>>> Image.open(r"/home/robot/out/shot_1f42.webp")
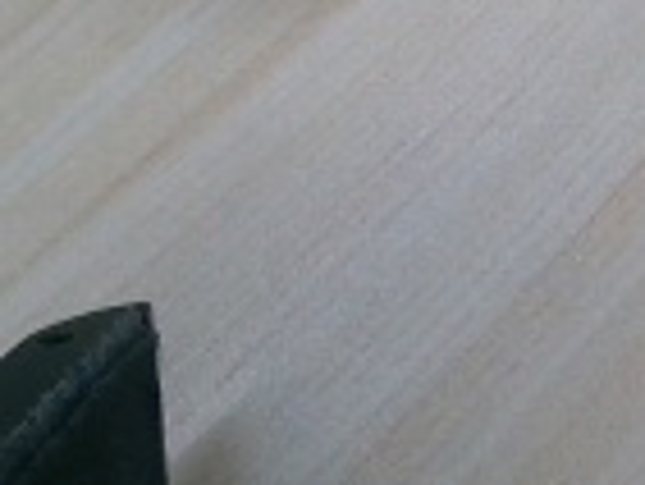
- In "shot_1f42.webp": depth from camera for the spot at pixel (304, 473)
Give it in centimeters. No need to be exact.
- about 11 centimeters
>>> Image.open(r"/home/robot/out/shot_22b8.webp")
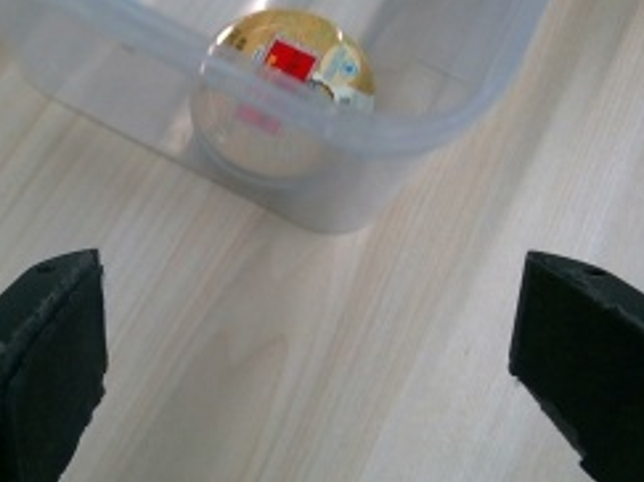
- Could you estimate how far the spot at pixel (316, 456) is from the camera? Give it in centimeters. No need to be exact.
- about 21 centimeters
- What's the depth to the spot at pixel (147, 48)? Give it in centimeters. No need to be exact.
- about 14 centimeters
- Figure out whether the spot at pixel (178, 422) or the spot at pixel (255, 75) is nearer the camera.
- the spot at pixel (255, 75)
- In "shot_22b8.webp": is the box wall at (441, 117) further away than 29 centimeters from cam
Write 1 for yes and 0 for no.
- 0
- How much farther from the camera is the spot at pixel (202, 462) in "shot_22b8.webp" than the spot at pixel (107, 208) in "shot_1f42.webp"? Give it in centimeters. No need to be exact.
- 8 centimeters
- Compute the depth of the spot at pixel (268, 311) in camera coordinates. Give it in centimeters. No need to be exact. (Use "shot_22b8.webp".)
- about 22 centimeters
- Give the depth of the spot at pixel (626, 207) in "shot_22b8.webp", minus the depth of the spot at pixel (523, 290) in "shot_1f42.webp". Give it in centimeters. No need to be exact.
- 14 centimeters
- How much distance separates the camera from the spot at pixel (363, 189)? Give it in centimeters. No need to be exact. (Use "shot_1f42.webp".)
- about 13 centimeters
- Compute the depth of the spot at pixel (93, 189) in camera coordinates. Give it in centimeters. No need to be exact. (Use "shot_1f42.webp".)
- about 13 centimeters
